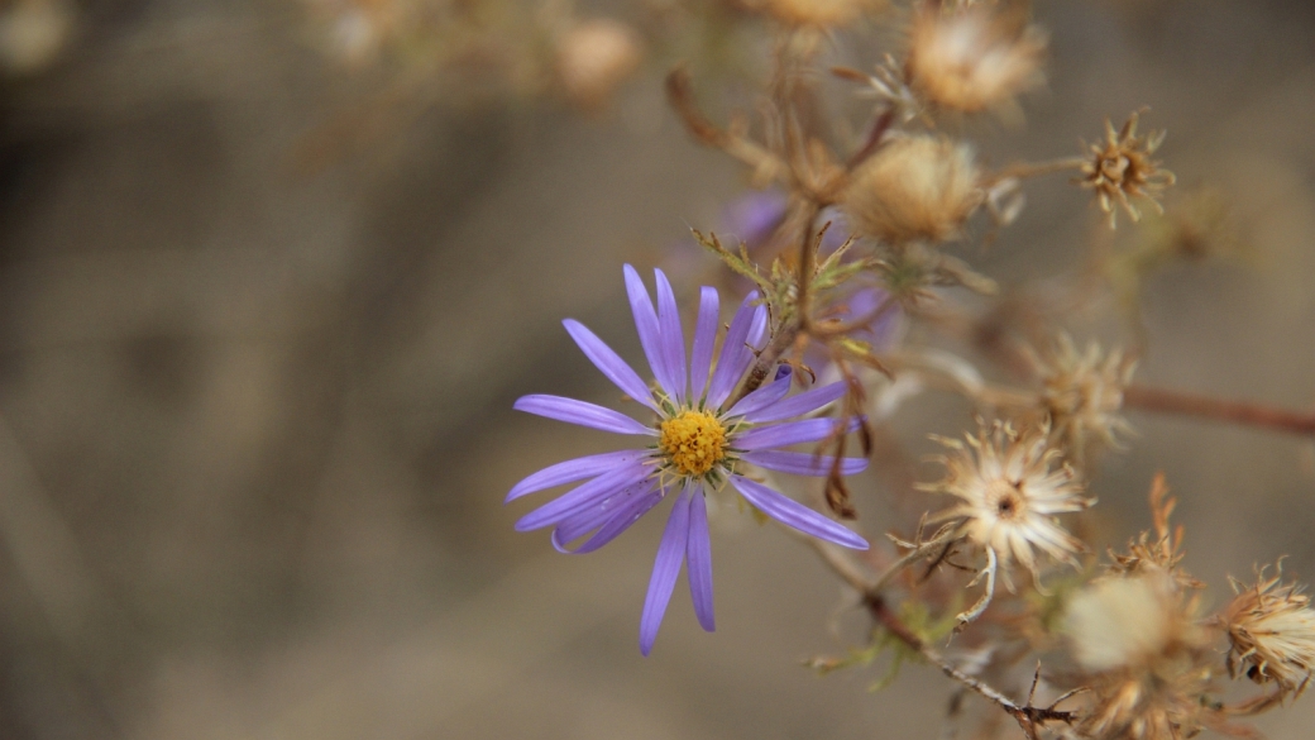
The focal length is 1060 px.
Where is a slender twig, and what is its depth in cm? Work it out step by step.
Location: (793, 318)
Endpoints: (732, 402), (819, 206)
Size in pixels = √((819 − 732)² + (402 − 206)²) = 214 px
Real size ≈ 1.9 cm
Depth = focal length × real size ÷ size in pixels = 1060 × 1.9 ÷ 214 = 9.4 cm
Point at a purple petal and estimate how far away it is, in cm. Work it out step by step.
Location: (664, 572)
Endpoints: (644, 653), (687, 487)
Size in pixels = √((687 − 644)² + (653 − 487)²) = 171 px
Real size ≈ 1.7 cm
Depth = focal length × real size ÷ size in pixels = 1060 × 1.7 ÷ 171 = 10.5 cm
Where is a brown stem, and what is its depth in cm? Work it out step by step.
Location: (924, 650)
Endpoints: (801, 538), (1070, 721)
Size in pixels = √((1070 − 801)² + (721 − 538)²) = 325 px
Real size ≈ 3.4 cm
Depth = focal length × real size ÷ size in pixels = 1060 × 3.4 ÷ 325 = 11.1 cm
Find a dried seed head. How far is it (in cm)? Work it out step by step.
Location: (1012, 493)
Endpoints: (941, 440), (1076, 553)
Size in pixels = √((1076 − 941)² + (553 − 440)²) = 176 px
Real size ≈ 1.7 cm
Depth = focal length × real size ÷ size in pixels = 1060 × 1.7 ÷ 176 = 10.2 cm
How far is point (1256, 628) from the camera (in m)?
0.10
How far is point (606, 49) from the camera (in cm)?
15.3
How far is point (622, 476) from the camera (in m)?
0.11
